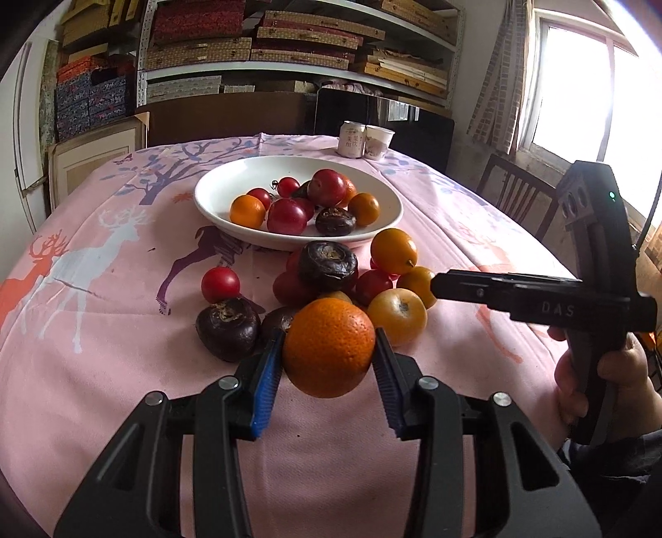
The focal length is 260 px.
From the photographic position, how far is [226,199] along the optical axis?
0.966 ft

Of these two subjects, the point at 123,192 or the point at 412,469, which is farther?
the point at 123,192

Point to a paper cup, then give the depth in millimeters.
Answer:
[377, 142], 568 millimeters

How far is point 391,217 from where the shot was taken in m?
0.283

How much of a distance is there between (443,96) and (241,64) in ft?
4.240

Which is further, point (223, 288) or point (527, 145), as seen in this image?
point (527, 145)

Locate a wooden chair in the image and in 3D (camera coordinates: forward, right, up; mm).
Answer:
[517, 195], at (765, 750, 306)

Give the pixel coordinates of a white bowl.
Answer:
(224, 186)

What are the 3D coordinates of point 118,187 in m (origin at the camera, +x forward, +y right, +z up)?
(0.325, -0.379, 0.155)

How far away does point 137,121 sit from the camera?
0.790 meters

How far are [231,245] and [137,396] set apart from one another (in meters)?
0.169

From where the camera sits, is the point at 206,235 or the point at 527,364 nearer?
the point at 527,364

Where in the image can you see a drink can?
(351,140)

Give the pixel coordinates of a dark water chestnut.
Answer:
(335, 222)

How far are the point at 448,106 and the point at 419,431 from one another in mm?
2013

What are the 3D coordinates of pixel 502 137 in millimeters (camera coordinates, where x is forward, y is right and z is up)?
(1066, 1021, 787)

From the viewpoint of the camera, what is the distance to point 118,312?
0.502 feet

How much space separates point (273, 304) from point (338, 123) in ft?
4.138

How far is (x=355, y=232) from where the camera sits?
27.2 cm

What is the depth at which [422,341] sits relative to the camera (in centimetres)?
17.7

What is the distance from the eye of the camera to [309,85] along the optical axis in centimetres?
115.9

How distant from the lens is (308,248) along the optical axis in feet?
0.574
